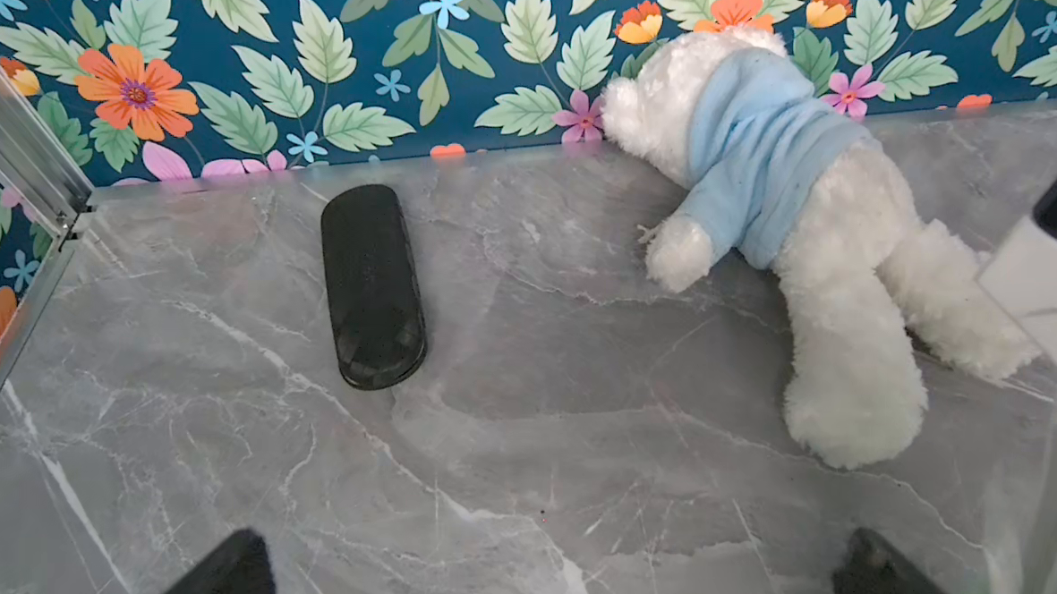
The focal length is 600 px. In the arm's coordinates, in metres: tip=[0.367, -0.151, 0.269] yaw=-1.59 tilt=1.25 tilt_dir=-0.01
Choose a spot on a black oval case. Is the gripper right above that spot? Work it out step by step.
Black oval case: at (374, 289)
Going straight down, the gripper lands: below the picture
Offset right in the picture: about -0.132 m
Offset up in the picture: about 0.224 m
Picture right, in the arm's axes = (cos(yaw), sin(yaw)) = (cos(-1.59), sin(-1.59)) = (-0.019, -1.000)
Picture up, in the arm's axes = (-sin(yaw), cos(yaw)) = (1.000, -0.019)
Move = offset right * picture right + offset up * picture up = -0.132 * (-0.019, -1.000) + 0.224 * (1.000, -0.019) = (0.227, 0.128) m
Goal = tip + move = (0.367, -0.151) + (0.227, 0.128) = (0.594, -0.023) m
Distance to move = sqrt(0.227^2 + 0.128^2) = 0.261 m
Lined up (within 0.02 m)? 0.261 >= 0.02, so no
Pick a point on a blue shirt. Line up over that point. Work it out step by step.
Blue shirt: at (783, 198)
Going straight down, the gripper lands: below the picture
Offset right in the picture: about 0.132 m
Offset up in the picture: about 0.238 m
Picture right, in the arm's axes = (cos(yaw), sin(yaw)) = (cos(-1.59), sin(-1.59)) = (-0.019, -1.000)
Picture up, in the arm's axes = (-sin(yaw), cos(yaw)) = (1.000, -0.019)
Move = offset right * picture right + offset up * picture up = 0.132 * (-0.019, -1.000) + 0.238 * (1.000, -0.019) = (0.235, -0.137) m
Goal = tip + move = (0.367, -0.151) + (0.235, -0.137) = (0.602, -0.288) m
Distance to move = sqrt(0.235^2 + (-0.137)^2) = 0.272 m
Lined up before moving (within 0.02 m)? 0.272 >= 0.02, so no
